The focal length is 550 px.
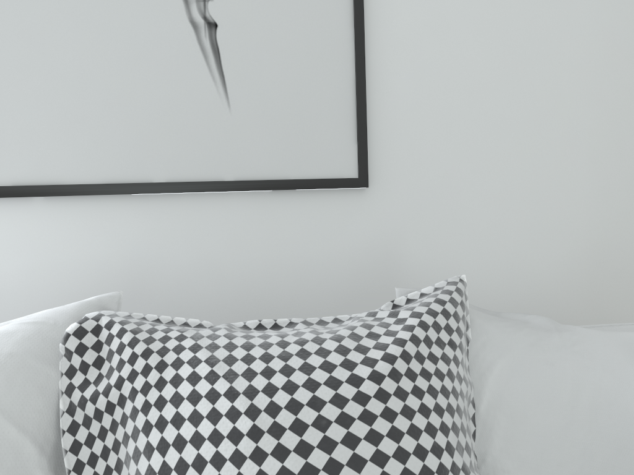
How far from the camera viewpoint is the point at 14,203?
95 cm

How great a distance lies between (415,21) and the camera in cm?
111

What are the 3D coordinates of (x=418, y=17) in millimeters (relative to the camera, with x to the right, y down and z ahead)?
(206, -447, 1113)

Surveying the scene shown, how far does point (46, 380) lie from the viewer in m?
0.62

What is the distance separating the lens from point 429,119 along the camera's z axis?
1132mm

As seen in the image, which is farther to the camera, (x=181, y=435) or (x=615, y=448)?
(x=615, y=448)

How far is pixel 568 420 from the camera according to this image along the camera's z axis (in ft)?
2.23

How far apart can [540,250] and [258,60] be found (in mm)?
729

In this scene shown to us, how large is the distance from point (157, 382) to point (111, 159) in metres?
0.51

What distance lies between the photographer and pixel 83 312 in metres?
0.70

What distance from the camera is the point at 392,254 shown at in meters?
1.13

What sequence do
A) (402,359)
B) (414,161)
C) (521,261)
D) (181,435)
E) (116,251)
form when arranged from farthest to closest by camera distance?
(521,261) > (414,161) > (116,251) > (402,359) > (181,435)

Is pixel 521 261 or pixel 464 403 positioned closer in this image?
pixel 464 403

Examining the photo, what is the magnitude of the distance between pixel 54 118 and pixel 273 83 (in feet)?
1.28

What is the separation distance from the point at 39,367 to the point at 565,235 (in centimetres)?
107

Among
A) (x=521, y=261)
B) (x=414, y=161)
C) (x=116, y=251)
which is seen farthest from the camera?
(x=521, y=261)

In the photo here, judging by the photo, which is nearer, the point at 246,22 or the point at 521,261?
the point at 246,22

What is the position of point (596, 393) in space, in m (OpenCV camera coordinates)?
(0.35, 0.20, 0.69)

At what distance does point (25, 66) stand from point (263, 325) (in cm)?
62

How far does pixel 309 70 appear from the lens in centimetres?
105

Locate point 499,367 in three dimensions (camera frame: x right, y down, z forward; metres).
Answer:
(0.24, 0.17, 0.72)

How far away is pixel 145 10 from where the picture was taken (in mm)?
973

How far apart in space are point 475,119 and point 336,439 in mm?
814
